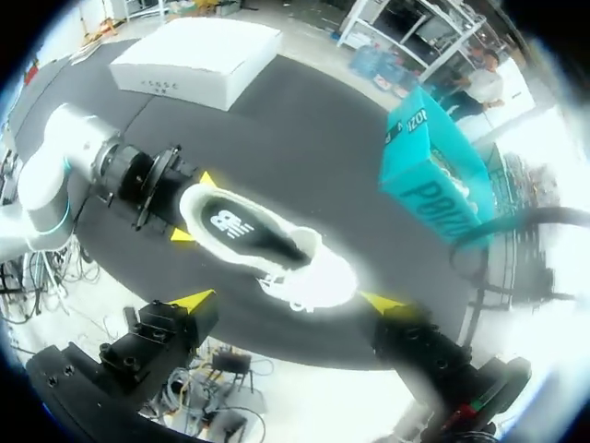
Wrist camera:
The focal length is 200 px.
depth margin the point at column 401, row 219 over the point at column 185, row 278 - 13.1 cm.
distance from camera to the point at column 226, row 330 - 27.9 cm.
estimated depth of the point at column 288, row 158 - 36.1 cm.
